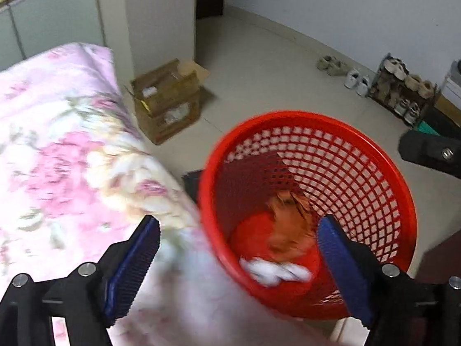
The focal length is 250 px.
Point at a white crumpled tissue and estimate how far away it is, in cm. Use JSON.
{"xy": [274, 270], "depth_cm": 25.5}
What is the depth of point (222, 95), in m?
1.325
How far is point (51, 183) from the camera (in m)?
0.160
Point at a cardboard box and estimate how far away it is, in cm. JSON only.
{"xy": [167, 99], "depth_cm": 95.7}
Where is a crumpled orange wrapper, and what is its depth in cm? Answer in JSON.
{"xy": [288, 223], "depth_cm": 32.6}
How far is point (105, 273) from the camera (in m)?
0.069
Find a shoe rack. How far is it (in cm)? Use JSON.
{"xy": [401, 91], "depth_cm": 130.6}
